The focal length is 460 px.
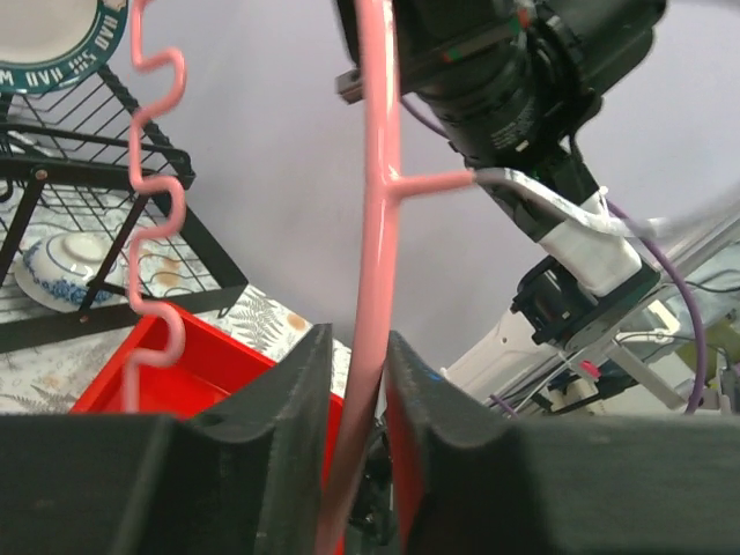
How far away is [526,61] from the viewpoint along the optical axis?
230 millimetres

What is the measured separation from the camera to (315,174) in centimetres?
76.9

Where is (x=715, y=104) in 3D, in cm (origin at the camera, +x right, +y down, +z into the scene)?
(52.6, -26.3, 66.5)

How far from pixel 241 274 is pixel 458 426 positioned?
0.668m

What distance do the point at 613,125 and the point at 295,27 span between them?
1.661 feet

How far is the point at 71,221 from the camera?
63.9cm

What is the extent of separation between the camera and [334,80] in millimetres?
700

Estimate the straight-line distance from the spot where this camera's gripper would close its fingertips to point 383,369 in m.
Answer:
0.033

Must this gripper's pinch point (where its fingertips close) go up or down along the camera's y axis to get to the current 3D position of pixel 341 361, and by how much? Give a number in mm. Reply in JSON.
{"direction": "down", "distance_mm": 129}

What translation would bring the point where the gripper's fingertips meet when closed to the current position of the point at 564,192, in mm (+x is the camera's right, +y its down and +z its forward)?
(136, -77, 150)

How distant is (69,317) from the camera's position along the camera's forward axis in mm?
476

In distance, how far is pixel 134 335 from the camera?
1.615 ft

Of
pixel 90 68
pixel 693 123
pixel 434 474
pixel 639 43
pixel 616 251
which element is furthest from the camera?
pixel 693 123

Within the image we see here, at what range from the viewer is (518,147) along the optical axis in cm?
26.8

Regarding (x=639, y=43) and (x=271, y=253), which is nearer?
(x=639, y=43)

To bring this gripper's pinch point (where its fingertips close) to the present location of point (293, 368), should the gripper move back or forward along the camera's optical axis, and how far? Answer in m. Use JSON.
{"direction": "back", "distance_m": 0.047}

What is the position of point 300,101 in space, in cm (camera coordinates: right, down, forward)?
(-9.7, -28.7, 71.7)

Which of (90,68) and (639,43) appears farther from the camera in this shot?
(90,68)

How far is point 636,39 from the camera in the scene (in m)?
0.244

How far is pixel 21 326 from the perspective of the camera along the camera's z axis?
43.7 centimetres

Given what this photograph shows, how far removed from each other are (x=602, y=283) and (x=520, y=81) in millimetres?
286

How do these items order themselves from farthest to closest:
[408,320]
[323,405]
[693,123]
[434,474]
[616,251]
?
[408,320] → [693,123] → [616,251] → [323,405] → [434,474]

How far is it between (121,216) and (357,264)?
403 mm

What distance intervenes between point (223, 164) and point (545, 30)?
64.2 cm

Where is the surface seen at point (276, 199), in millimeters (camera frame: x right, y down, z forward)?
(-147, -144, 796)

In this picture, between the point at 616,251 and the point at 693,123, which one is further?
the point at 693,123

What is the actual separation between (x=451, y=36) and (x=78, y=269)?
1.650 feet
